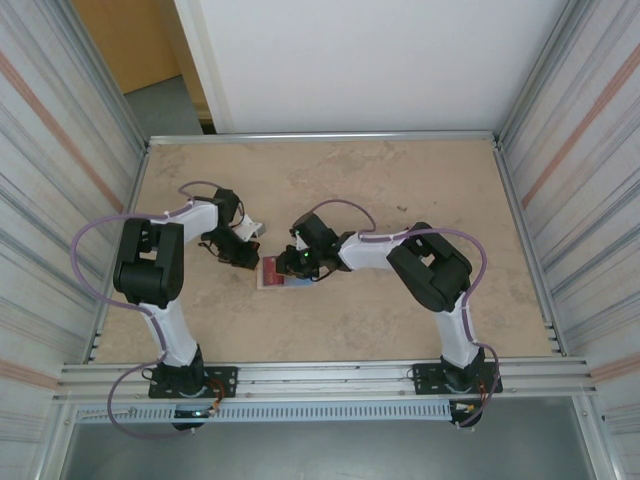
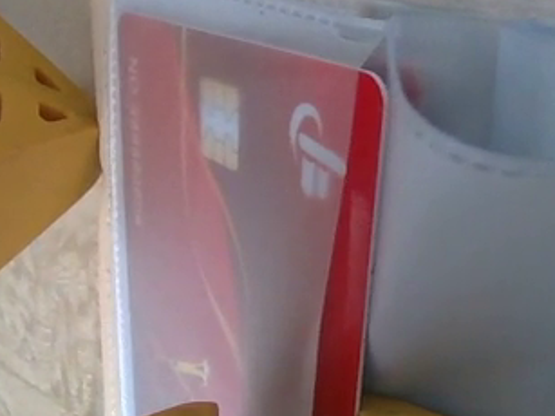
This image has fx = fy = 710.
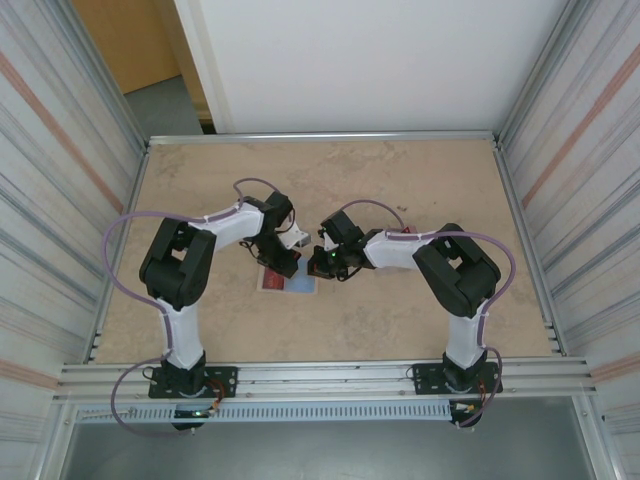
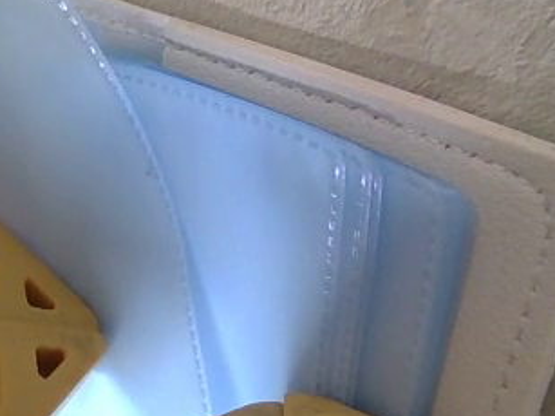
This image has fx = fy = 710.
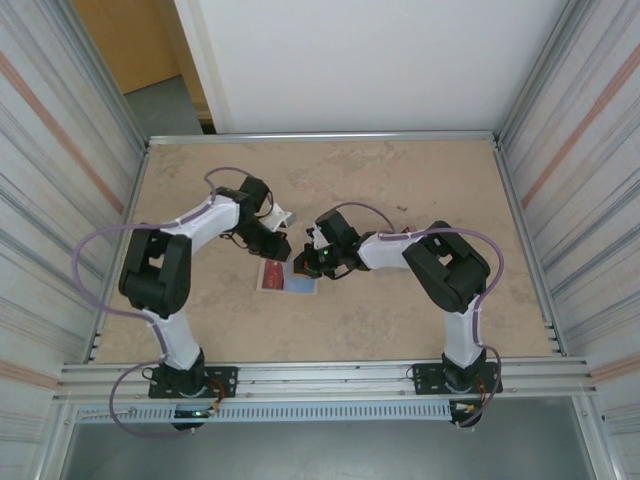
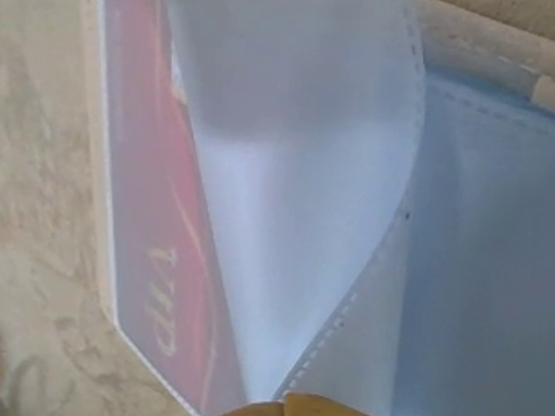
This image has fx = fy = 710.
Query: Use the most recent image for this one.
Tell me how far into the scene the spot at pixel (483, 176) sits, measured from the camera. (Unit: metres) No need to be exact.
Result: 0.08
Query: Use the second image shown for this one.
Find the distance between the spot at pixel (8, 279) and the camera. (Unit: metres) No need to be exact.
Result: 0.19
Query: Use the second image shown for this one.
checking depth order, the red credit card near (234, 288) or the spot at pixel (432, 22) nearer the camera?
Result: spot at pixel (432, 22)
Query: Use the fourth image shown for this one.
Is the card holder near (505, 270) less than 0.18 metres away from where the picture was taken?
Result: yep
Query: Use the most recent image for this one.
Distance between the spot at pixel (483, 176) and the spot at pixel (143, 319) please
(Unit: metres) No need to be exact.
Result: 0.10
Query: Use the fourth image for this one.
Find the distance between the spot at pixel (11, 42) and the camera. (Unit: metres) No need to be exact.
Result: 0.10
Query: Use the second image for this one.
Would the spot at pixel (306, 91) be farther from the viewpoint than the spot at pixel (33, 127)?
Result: nope
